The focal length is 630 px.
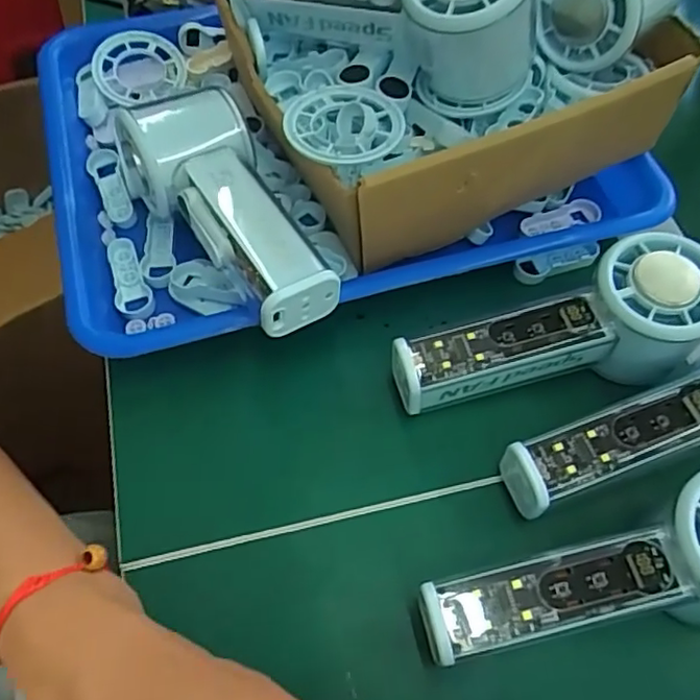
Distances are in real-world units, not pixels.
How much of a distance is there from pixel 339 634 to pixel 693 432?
0.575 feet

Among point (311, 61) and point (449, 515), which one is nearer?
point (449, 515)

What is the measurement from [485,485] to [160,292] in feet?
0.653

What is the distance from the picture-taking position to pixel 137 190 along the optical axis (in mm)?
371

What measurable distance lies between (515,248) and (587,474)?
0.125 meters

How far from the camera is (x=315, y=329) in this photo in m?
0.336

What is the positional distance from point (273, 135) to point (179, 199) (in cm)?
9.7

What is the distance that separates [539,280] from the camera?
0.354 m

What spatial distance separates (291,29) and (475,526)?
10.83 inches

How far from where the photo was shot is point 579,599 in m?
0.240

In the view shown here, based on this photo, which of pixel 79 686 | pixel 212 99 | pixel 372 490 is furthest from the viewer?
pixel 212 99

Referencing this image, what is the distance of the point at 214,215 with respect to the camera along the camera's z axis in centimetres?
30.7

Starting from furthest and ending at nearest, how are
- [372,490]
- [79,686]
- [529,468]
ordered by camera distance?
[372,490] > [529,468] > [79,686]

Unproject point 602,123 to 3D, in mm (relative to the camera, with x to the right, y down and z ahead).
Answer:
(123, -110, 304)

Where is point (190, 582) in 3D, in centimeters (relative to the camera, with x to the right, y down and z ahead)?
(-7.0, 10.3, 27.8)

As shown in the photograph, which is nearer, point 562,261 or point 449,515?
point 449,515

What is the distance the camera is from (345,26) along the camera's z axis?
0.314m

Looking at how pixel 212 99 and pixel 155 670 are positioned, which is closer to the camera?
pixel 155 670

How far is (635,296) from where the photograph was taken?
0.929 ft

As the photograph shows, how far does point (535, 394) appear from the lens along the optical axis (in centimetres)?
31.4

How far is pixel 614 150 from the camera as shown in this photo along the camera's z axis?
337 mm

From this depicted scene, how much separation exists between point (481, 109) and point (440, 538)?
20.8cm

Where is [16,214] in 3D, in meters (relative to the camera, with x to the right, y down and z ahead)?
(-0.444, -0.180, 0.833)
